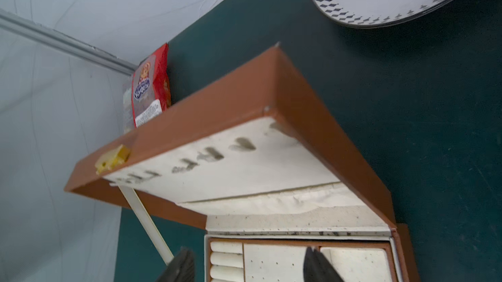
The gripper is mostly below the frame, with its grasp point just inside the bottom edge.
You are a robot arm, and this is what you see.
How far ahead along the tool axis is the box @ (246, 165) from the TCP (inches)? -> Projected onto the approach axis, the distance from the fingertips to the box @ (246, 165) comes to 2.0in.
